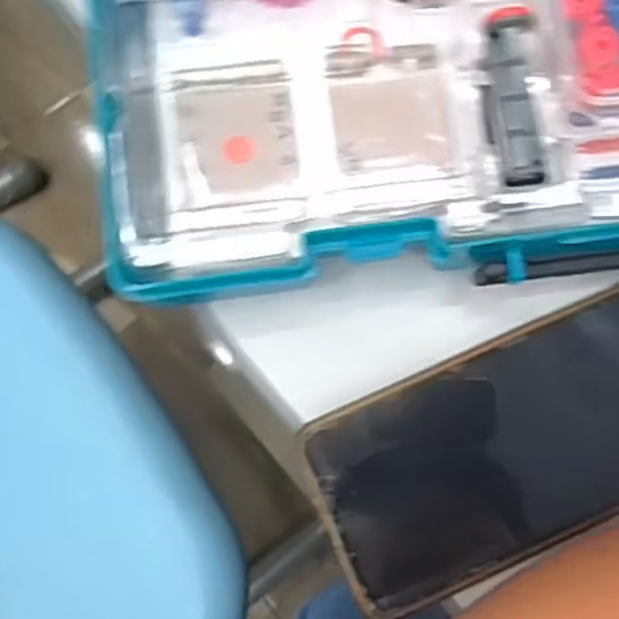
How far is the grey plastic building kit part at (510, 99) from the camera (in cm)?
28.3
